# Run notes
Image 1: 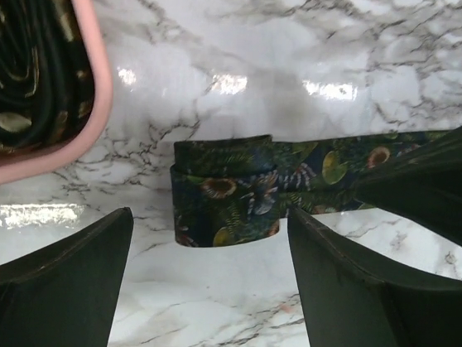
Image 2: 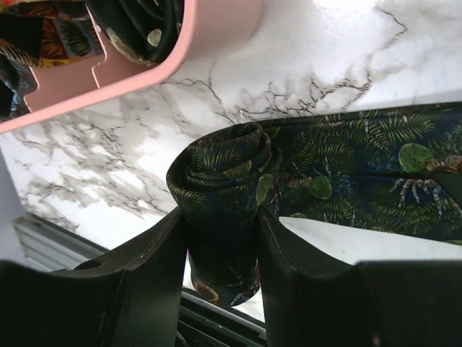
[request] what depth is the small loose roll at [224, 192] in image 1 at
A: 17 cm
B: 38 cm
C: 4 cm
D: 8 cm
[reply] A
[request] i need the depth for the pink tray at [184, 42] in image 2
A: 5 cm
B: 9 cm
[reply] B
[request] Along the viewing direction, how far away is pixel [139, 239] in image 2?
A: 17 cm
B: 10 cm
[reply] B
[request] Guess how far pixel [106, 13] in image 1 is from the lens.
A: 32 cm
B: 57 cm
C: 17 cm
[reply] C
